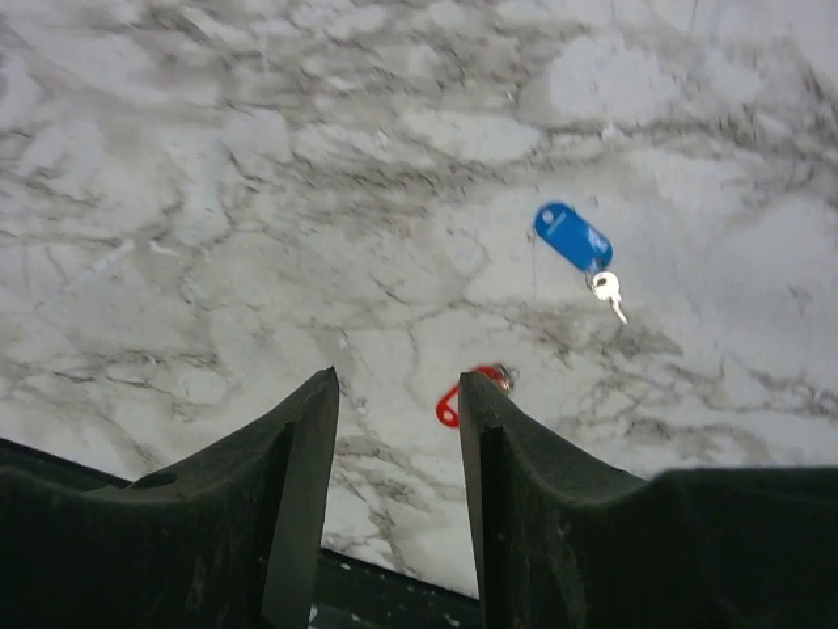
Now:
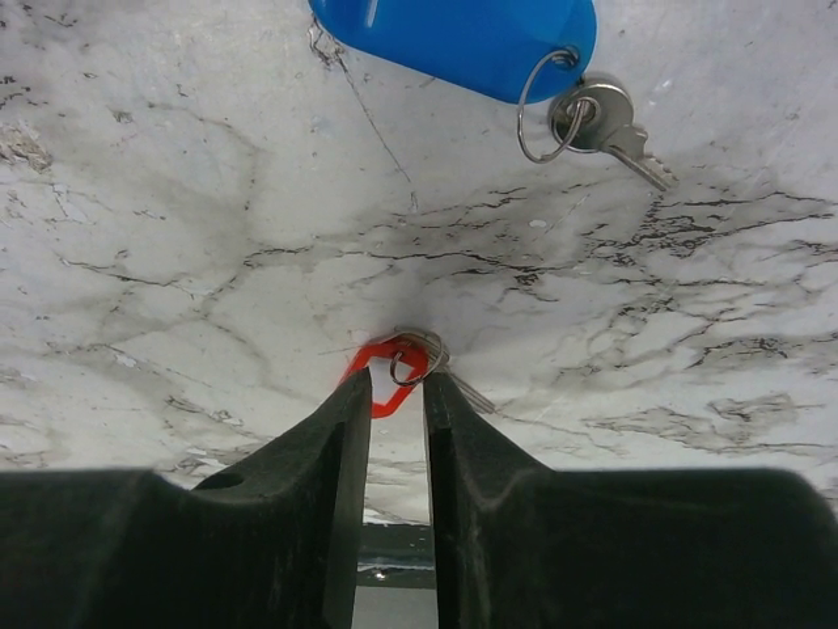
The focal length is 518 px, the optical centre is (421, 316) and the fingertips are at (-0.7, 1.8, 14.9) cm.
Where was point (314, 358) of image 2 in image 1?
[444, 372]
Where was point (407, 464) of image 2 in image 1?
[444, 487]
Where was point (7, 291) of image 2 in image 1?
[327, 282]
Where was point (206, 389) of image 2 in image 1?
[368, 378]
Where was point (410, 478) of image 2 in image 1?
[437, 505]
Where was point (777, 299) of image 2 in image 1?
[664, 397]
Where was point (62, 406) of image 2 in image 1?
[268, 366]
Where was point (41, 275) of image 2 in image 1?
[353, 281]
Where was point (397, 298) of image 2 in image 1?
[504, 345]
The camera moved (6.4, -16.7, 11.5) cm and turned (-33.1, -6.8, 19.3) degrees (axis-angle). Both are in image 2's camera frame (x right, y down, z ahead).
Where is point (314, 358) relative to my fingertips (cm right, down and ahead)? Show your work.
Same point in image 1: (444, 372)
Lens distortion: small
With the camera's turn undone = (444, 372) rotated by (33.1, 6.8, -19.3) degrees = (477, 33)
Shift in y = 33 - 358 = -325 px
Pixels from centre = 33 - 316 = -283 px
Depth = (focal length * move down - pixels from centre * move ahead) / shift = (518 * (-16.7) - (-283) * 11.5) / (-325) = (-8650.6 - (-3254.5)) / (-325) = -5396.1 / (-325) = 16.6 cm
Right of the camera = (x - centre x) * depth / focal length = (314 - 421) * 16.6 / 518 = -3.4 cm
Down from the camera = (y - centre y) * depth / focal length = (358 - 316) * 16.6 / 518 = 1.3 cm
Offset = (right, down, depth) - fingertips = (-3.4, 1.3, 16.6) - (-0.7, 1.8, 14.9) = (-2.7, -0.5, 1.7) cm
Between the fingers? maybe
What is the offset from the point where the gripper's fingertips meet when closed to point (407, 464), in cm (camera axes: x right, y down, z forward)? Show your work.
Same point in image 1: (444, 487)
Lens distortion: small
With the camera's turn undone = (444, 487) rotated by (33.1, 6.8, -19.3) degrees = (510, 156)
Shift in y = 156 - 464 = -308 px
Pixels from centre = 156 - 316 = -160 px
Depth = (focal length * move down - pixels from centre * move ahead) / shift = (518 * (-16.7) - (-160) * 11.5) / (-308) = (-8650.6 - (-1840)) / (-308) = -6810.6 / (-308) = 22.1 cm
Right of the camera = (x - centre x) * depth / focal length = (407 - 421) * 22.1 / 518 = -0.6 cm
Down from the camera = (y - centre y) * depth / focal length = (464 - 316) * 22.1 / 518 = 6.3 cm
Offset = (right, down, depth) - fingertips = (-0.6, 6.3, 22.1) - (-0.7, 1.8, 14.9) = (0.1, 4.5, 7.2) cm
Between the fingers? no
